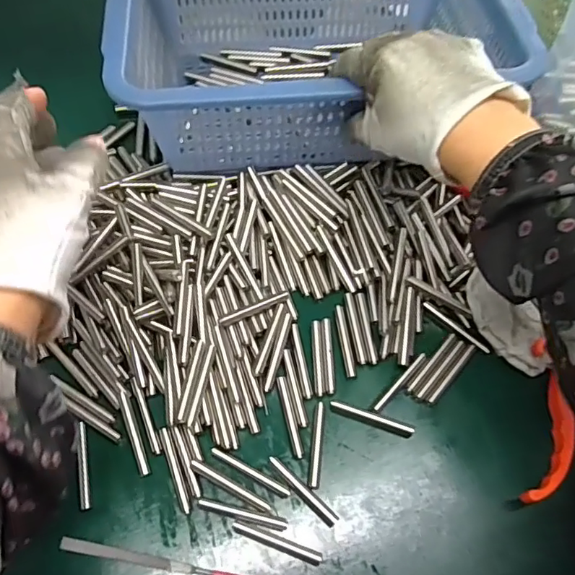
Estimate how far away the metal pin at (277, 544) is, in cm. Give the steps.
Opposite edges: (232, 523), (322, 561)
Physical size ≈ 6.2 cm
Size in the image = √((322 - 232)² + (561 - 523)²) = 98 px
Focal length ≈ 520 px
Distance from the camera = focal length × physical size / size in the image = 520 × 6.2 / 98 = 32.9 cm
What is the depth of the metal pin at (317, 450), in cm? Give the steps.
Opposite edges: (320, 400), (312, 489)
Physical size ≈ 6.0 cm
Size in the image = √((320 - 312)² + (489 - 400)²) = 89 px
Distance from the camera = focal length × physical size / size in the image = 520 × 6.0 / 89 = 35.1 cm
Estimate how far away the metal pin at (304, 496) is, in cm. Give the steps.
Opposite edges: (269, 458), (336, 523)
Physical size ≈ 6.1 cm
Size in the image = √((336 - 269)² + (523 - 458)²) = 93 px
Distance from the camera = focal length × physical size / size in the image = 520 × 6.1 / 93 = 34.1 cm
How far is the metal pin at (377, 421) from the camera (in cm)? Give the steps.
Opposite edges: (329, 404), (413, 433)
Physical size ≈ 6.2 cm
Size in the image = √((413 - 329)² + (433 - 404)²) = 89 px
Distance from the camera = focal length × physical size / size in the image = 520 × 6.2 / 89 = 36.2 cm
